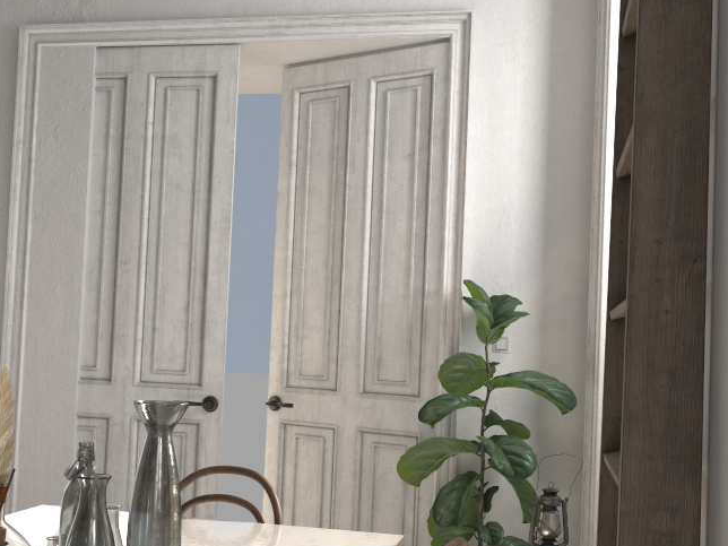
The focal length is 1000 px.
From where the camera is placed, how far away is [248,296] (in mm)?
47045

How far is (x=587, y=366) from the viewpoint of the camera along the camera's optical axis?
4.41 meters

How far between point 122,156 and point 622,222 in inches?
150

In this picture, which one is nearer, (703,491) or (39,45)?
(703,491)

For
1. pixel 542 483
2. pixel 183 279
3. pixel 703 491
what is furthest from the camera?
pixel 183 279

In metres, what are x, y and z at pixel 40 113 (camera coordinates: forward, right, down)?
(5.27, -1.71, -0.84)

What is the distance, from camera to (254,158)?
46.1 m

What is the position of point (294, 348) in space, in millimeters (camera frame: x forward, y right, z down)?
(5300, -370, 402)

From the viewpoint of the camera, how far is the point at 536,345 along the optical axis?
15.4 feet

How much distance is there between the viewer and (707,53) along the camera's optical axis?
1.39m

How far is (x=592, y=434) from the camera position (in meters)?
4.29

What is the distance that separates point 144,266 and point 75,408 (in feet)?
2.68

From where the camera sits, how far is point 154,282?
5117 millimetres

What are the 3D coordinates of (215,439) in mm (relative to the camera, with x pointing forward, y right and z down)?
(4970, -745, 832)

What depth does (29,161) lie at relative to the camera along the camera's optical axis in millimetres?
5246

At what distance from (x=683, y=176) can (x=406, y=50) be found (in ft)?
12.5

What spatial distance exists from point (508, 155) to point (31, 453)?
2.86 m

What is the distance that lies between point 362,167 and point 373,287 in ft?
2.03

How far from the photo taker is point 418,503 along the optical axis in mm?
4785

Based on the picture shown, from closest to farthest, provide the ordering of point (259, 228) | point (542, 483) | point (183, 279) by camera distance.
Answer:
point (542, 483) < point (183, 279) < point (259, 228)

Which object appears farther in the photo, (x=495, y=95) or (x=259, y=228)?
(x=259, y=228)

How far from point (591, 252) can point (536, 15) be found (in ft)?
3.98

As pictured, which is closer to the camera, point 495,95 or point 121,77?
point 495,95
